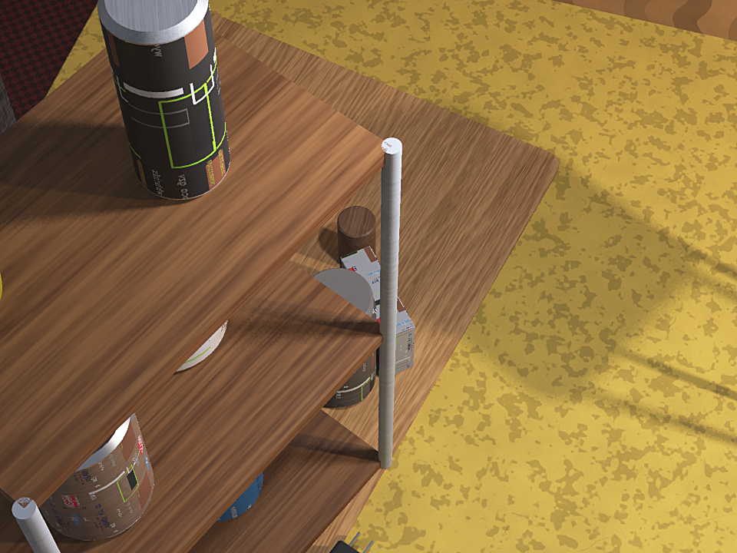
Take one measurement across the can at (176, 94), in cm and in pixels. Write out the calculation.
True size: about 5.2 cm
Edge pixels: (119, 103), (221, 88)
Size in the image = sqrt((221 - 119)^2 + (103 - 88)^2) = 103 px
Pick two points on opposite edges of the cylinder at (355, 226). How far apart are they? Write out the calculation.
True size: about 3.8 cm
Edge pixels: (355, 206), (357, 249)
Size in the image = sqrt((357 - 355)^2 + (249 - 206)^2) = 43 px
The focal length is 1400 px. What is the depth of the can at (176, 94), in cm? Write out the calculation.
Depth = focal length * true size / size in the image = 1400 * 5.2 / 103 = 70.7 cm
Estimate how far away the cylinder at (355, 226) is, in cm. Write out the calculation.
Depth = focal length * true size / size in the image = 1400 * 3.8 / 43 = 123.7 cm
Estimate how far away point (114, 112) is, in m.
0.802
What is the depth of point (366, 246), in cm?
121.3
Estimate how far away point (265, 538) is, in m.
1.099
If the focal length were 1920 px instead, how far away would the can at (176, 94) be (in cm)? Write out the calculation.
Depth = focal length * true size / size in the image = 1920 * 5.2 / 103 = 96.9 cm
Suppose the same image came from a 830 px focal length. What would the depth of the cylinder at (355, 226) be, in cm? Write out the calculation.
Depth = focal length * true size / size in the image = 830 * 3.8 / 43 = 73.3 cm
